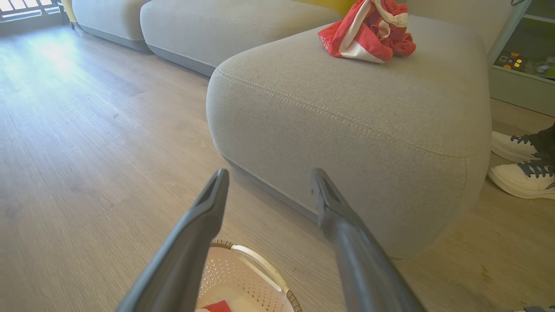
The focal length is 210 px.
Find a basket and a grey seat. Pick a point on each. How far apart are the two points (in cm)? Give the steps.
Basket: at (243, 277), depth ≈ 39.8 cm
Grey seat: at (347, 112), depth ≈ 33.4 cm
Gap in the image plane ≈ 34.5 cm
Depth gap = 39.8 − 33.4 = 6.4 cm
Total distance = √(gap in the image plane² + depth gap²) = √(34.5² + 6.4²) = 35.1 cm
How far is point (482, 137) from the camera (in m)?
0.307
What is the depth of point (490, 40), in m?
1.132
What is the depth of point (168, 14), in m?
1.073
